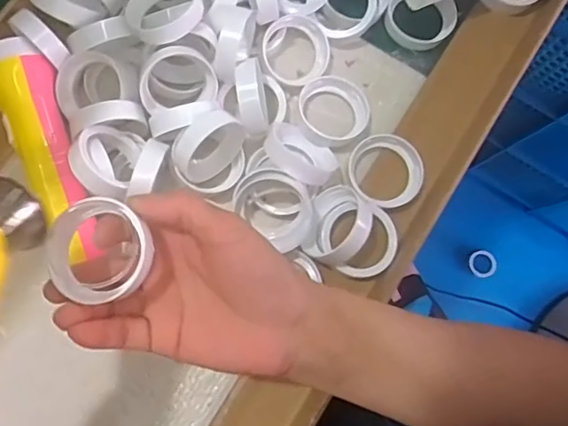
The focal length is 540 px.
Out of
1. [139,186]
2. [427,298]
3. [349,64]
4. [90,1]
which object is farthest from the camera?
[427,298]

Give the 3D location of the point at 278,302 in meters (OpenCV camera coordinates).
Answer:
(-0.004, 0.045, 0.283)

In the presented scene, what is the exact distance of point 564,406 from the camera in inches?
12.82

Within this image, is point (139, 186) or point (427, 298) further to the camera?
point (427, 298)

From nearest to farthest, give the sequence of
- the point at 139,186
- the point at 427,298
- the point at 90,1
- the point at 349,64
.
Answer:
the point at 139,186 < the point at 90,1 < the point at 349,64 < the point at 427,298

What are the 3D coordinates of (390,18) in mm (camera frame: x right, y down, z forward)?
(83, -156, 430)

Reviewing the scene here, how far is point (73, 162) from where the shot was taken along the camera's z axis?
0.337 m

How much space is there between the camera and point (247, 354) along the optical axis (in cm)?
29.2

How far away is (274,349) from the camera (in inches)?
11.41

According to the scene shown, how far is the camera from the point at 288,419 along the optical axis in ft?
1.210

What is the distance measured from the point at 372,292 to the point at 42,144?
0.826 ft

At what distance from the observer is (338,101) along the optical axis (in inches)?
16.64

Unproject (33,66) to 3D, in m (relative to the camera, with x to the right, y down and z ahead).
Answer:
(-0.174, -0.101, 0.351)

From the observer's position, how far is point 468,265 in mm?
1208

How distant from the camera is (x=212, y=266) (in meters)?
0.284

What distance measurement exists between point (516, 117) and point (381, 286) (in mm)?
608

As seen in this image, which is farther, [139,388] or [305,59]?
[305,59]

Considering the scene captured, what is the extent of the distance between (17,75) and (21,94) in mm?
13

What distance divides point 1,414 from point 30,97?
218 mm

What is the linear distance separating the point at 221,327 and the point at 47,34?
0.233m

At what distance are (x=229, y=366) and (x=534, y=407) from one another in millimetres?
171

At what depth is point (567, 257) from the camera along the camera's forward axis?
1.176 meters

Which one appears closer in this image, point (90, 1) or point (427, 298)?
point (90, 1)
